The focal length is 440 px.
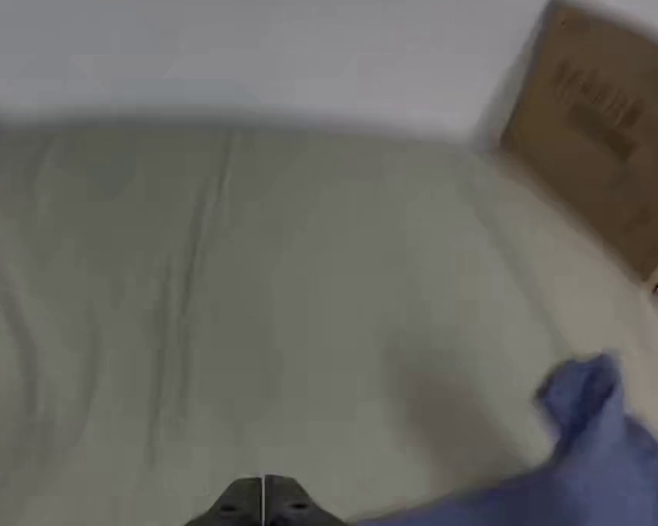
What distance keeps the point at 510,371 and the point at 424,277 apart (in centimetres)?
16.0

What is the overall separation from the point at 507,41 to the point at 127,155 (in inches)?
37.54

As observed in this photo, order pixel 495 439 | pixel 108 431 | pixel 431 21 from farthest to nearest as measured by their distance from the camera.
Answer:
pixel 431 21
pixel 495 439
pixel 108 431

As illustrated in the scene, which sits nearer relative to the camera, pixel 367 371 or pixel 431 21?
pixel 367 371

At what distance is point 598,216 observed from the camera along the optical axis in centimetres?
92.6

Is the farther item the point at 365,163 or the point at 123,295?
the point at 365,163

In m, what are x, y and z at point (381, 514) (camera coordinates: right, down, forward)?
(0.048, 0.198, 0.309)

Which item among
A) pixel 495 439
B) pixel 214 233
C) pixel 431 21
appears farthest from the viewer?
pixel 431 21

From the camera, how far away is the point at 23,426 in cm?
27.7

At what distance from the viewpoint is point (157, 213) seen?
0.531 meters

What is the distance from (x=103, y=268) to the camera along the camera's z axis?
1.424ft

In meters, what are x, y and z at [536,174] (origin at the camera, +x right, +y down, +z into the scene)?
(0.513, -0.222, 1.000)

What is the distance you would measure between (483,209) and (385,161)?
0.199 metres

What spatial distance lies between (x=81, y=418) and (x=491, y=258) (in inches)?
22.50

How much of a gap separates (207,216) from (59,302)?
0.223m

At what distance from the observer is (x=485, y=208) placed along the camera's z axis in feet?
2.484

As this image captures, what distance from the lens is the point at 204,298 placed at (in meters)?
0.436

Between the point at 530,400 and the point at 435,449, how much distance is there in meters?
0.149

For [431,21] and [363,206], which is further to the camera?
[431,21]

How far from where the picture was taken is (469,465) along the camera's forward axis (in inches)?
14.22

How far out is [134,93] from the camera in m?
0.823

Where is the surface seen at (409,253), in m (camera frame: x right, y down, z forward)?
(0.109, -0.014, 0.588)

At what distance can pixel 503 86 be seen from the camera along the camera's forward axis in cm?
108.5
